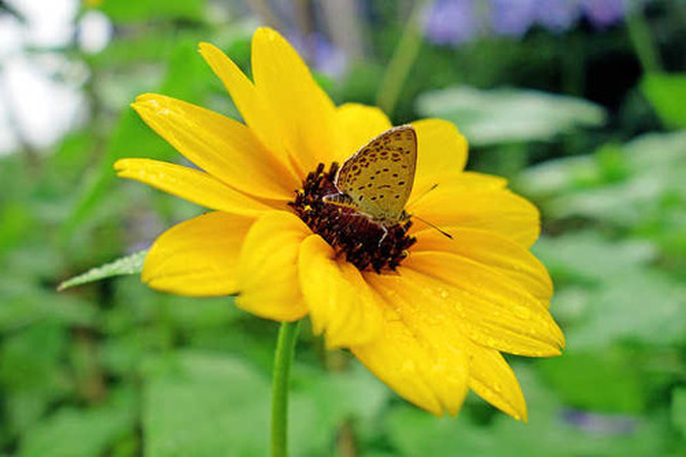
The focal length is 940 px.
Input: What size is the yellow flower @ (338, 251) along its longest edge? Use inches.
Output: 2.8 inches
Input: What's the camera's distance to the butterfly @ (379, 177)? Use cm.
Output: 13.9 centimetres
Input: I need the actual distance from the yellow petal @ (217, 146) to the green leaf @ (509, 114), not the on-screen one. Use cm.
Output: 12.7 centimetres
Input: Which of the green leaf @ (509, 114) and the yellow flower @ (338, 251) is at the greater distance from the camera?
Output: the green leaf
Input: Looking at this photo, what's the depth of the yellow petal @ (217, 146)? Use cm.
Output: 13.4 centimetres
